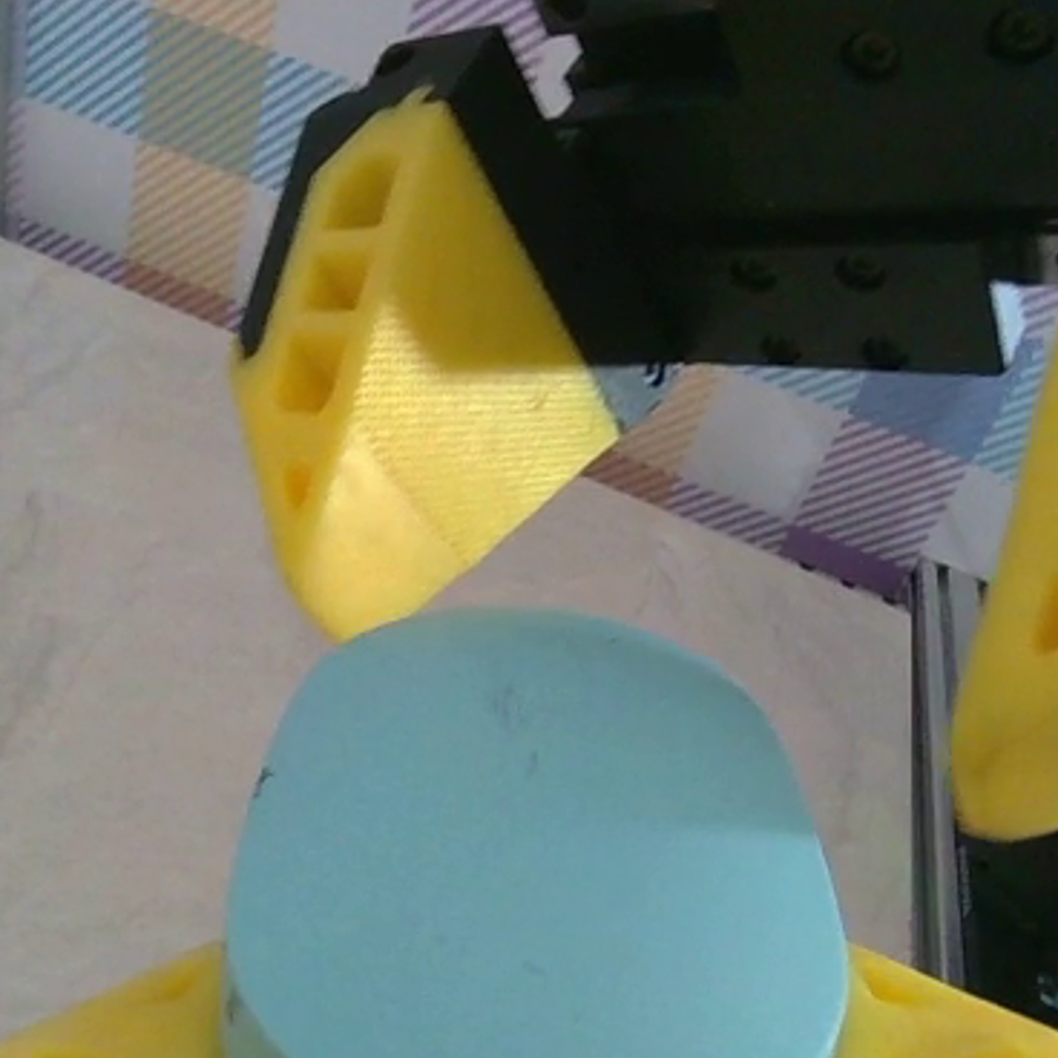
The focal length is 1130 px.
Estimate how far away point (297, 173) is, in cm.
14.5
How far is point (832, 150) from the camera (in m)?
0.14
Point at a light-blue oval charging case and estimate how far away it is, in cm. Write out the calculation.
Pixel: (533, 1001)
Endpoints: (228, 943), (843, 943)
Size in the image = 843 - 228 = 615 px
Actual size: about 3.6 cm
Distance = focal length * actual size / size in the image = 1130 * 3.6 / 615 = 6.6 cm
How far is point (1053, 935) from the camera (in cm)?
48.6
